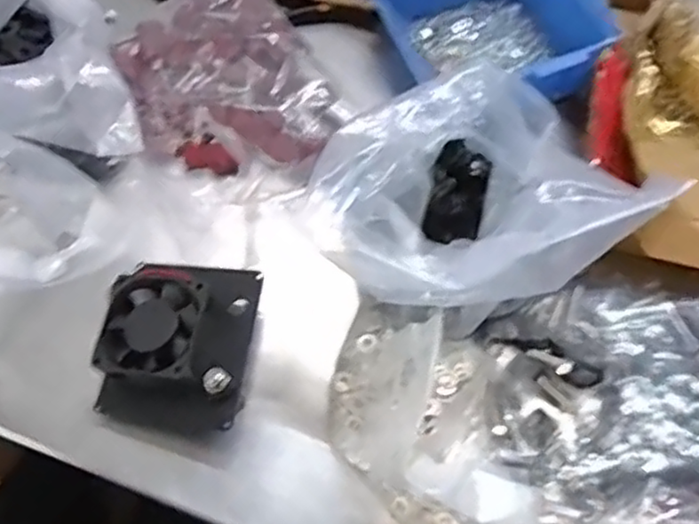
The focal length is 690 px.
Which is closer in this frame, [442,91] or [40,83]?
[40,83]

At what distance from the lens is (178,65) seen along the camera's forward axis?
0.491 metres

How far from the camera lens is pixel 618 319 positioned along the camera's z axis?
0.434 meters

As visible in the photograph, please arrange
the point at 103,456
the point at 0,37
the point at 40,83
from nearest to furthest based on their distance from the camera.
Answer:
1. the point at 40,83
2. the point at 103,456
3. the point at 0,37

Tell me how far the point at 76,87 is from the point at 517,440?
31.7cm

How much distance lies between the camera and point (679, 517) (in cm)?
40.3

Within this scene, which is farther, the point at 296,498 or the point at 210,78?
the point at 210,78

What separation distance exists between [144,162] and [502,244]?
10.40 inches

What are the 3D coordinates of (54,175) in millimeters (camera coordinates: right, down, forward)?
(-168, -49, 382)

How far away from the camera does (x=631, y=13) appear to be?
0.532 meters

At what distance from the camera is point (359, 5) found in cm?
54.2

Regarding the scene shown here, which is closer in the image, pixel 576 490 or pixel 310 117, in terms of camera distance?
pixel 576 490

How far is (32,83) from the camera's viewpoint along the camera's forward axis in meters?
0.360

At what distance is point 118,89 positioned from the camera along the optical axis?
37.1 cm

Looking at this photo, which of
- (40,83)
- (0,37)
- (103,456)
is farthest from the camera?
(0,37)

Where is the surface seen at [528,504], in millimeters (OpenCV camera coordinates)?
(93, 126, 374)

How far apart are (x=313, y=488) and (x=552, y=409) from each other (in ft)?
0.485

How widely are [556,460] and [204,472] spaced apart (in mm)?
201

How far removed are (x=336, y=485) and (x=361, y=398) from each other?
52mm

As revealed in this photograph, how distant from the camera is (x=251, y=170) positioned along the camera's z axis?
47.6 cm

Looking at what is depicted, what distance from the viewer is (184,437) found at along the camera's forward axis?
1.353 ft

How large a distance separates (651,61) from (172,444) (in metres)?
0.431

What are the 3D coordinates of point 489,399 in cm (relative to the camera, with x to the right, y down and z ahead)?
(8.4, 8.2, 42.8)
